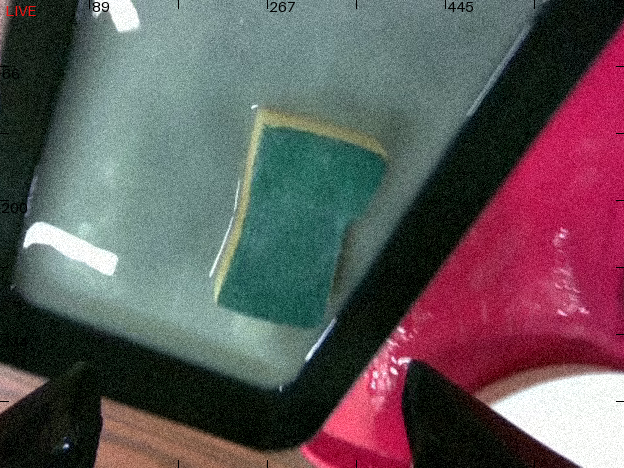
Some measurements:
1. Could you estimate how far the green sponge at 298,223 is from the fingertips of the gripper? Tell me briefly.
About 95 mm.
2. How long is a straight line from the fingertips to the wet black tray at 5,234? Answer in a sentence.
It measures 162 mm.
